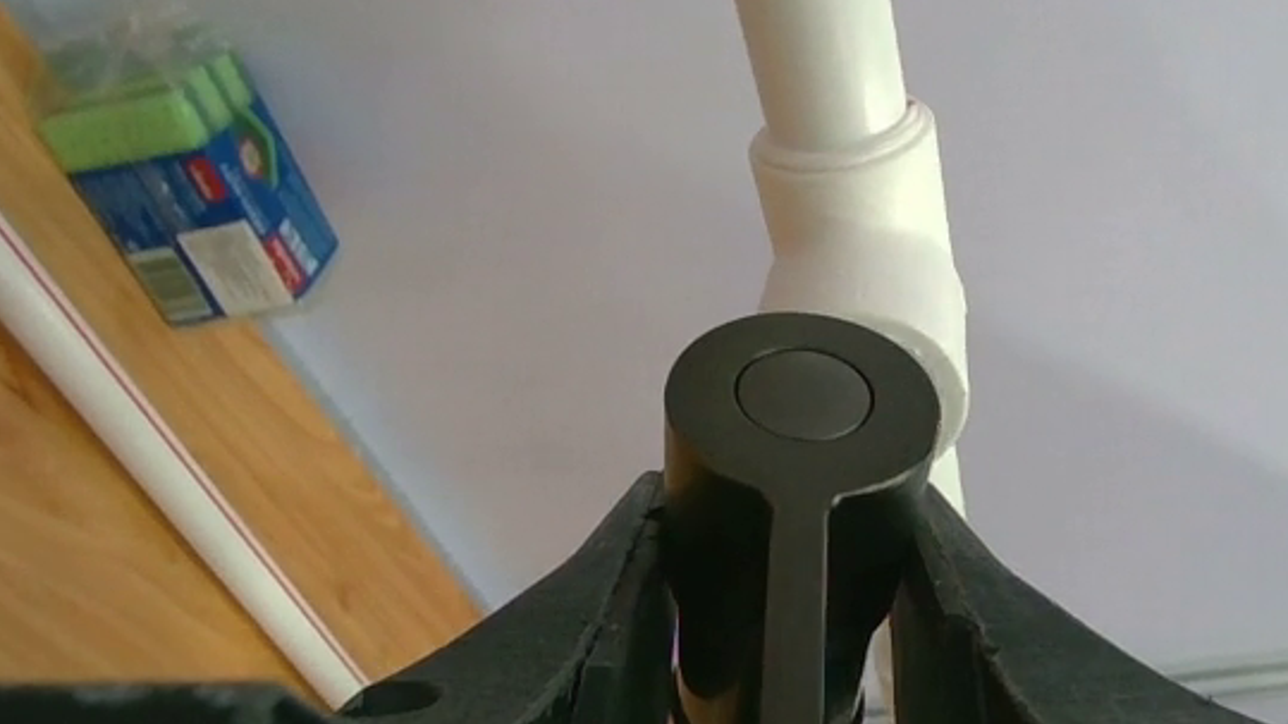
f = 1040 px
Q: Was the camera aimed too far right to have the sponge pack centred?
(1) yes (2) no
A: 1
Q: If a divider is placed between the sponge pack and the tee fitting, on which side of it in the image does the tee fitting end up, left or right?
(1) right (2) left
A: 1
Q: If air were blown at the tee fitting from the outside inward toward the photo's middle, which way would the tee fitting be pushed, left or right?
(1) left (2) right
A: 1
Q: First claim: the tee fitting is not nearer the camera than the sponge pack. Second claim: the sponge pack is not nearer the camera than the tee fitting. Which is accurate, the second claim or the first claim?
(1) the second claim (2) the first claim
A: 1
